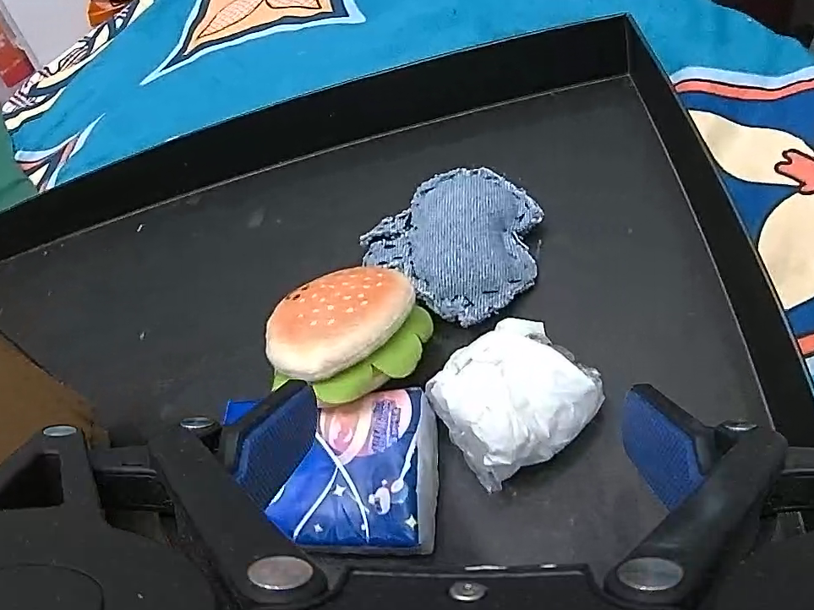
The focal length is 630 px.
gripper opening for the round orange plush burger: 4.9 cm.
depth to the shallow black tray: 27.6 cm.
